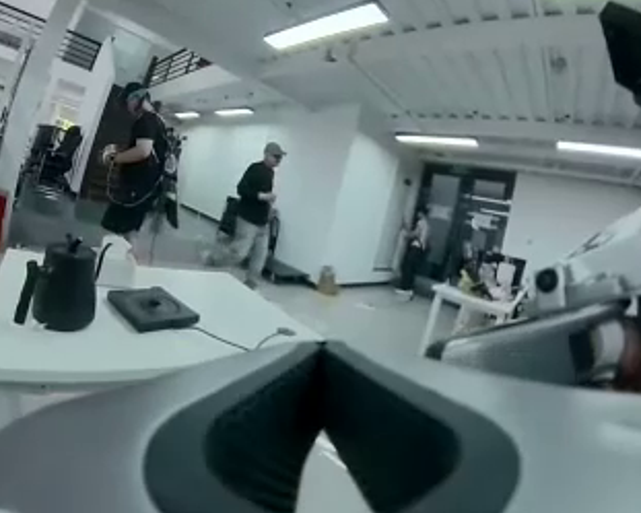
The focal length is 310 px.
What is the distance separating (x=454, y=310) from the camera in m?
4.91

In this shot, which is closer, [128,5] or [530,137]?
[128,5]

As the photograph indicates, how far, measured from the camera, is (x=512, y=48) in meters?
2.00

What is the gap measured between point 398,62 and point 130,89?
101.91 inches

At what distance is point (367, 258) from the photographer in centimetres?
510.7

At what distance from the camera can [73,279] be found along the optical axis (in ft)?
1.65

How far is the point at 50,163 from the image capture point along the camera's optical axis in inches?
153.84

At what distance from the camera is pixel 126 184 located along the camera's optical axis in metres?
2.05

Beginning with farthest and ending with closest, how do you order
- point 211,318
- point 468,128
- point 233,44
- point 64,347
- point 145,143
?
point 468,128
point 233,44
point 145,143
point 211,318
point 64,347

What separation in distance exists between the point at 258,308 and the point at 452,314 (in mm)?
4314

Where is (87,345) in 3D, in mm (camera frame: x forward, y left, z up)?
(512, 433, -187)

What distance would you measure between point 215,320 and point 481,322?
9.775 ft

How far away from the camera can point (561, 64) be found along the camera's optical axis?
1959mm

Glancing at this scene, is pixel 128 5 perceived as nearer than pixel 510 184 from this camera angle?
Yes

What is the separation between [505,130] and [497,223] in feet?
6.11

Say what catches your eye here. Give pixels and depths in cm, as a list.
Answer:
- kettle (71, 285): 50.1 cm

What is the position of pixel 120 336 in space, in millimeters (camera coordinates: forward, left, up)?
(581, 405, -181)

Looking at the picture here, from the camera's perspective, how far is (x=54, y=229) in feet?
8.84
